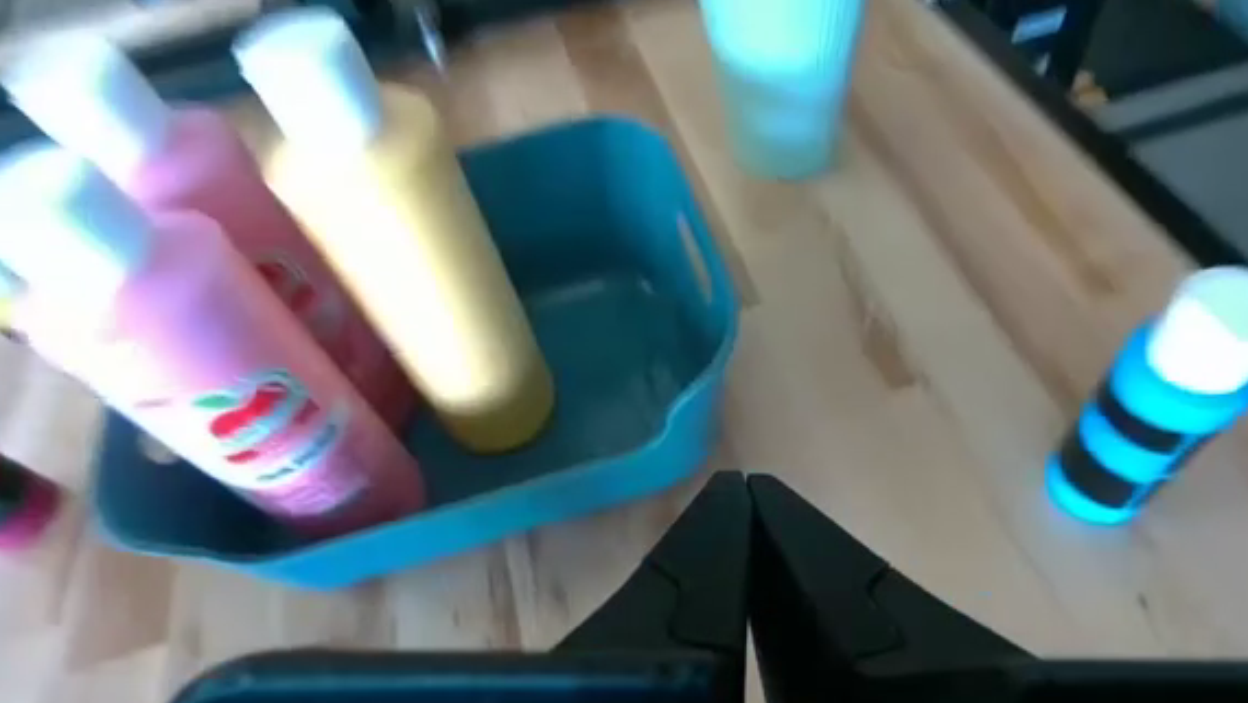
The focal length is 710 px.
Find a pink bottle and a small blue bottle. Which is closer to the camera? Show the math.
Pink bottle: pixel (154, 314), depth ~ 16.3 cm
Small blue bottle: pixel (1181, 388), depth ~ 19.0 cm
Depths: 16.3 < 19.0
Closer to the camera: pink bottle
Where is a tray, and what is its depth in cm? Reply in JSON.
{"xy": [596, 224], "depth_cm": 31.2}
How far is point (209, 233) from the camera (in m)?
0.178
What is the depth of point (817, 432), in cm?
28.3
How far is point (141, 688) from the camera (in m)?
0.255
